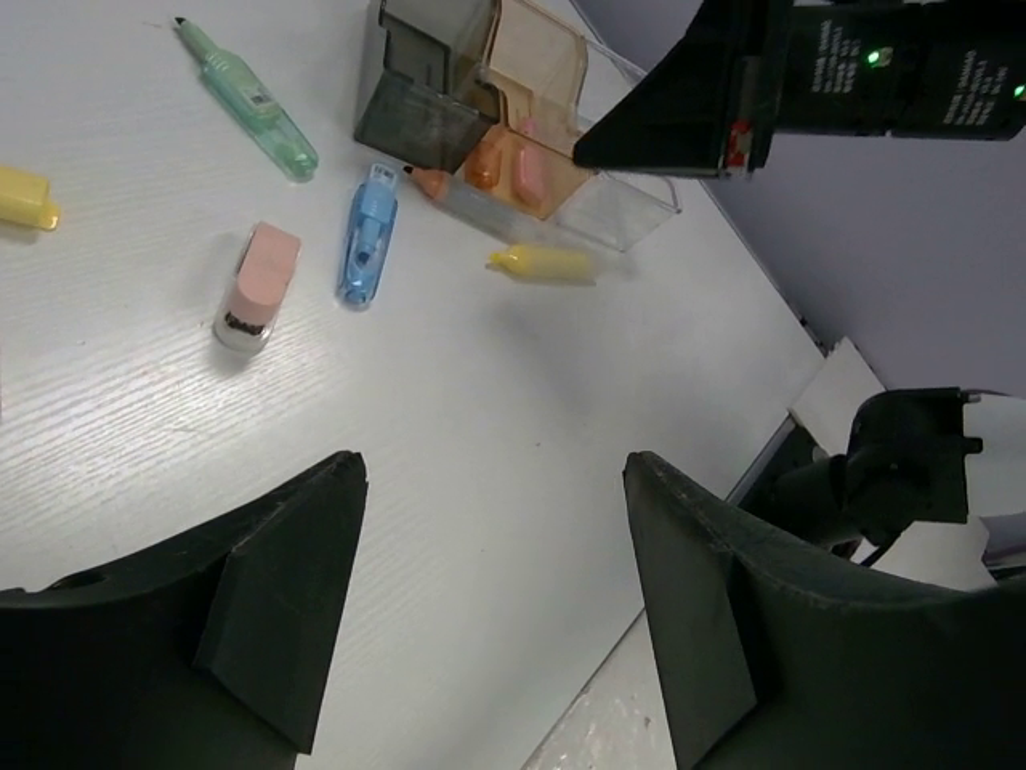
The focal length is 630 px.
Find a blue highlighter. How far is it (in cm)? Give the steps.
Location: (375, 207)
Edges: (348, 230), (389, 241)
Apparent size = √((389 - 348)² + (241 - 230)²) = 42 px
Physical size ≈ 2.4 cm
Distance = focal length × physical size / apparent size = 630 × 2.4 / 42 = 36.0 cm
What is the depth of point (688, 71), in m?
0.30
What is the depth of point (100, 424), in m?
0.26
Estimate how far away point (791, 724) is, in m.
0.07
